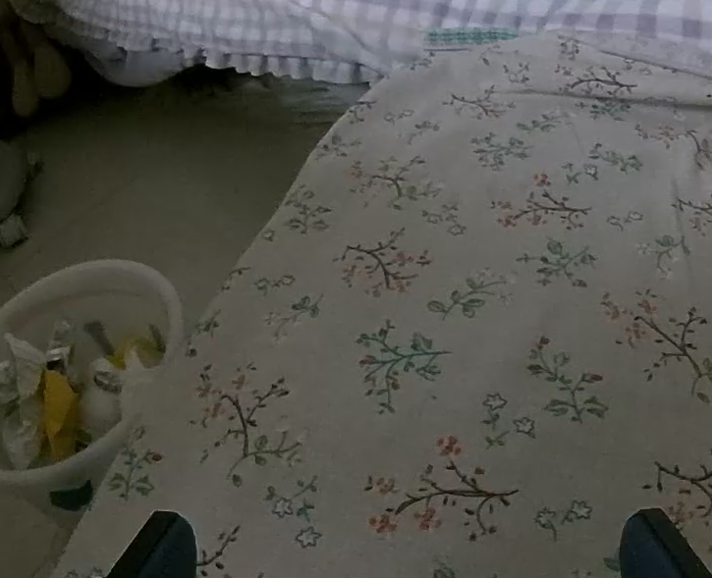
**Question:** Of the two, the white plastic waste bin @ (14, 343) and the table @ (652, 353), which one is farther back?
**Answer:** The white plastic waste bin

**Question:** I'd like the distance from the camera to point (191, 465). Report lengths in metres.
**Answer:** 0.271m

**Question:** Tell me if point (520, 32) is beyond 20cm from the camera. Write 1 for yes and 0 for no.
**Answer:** 1

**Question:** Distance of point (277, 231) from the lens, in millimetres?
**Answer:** 393mm

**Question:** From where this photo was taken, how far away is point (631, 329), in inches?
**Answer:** 10.9in

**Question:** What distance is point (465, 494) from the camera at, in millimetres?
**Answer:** 231mm

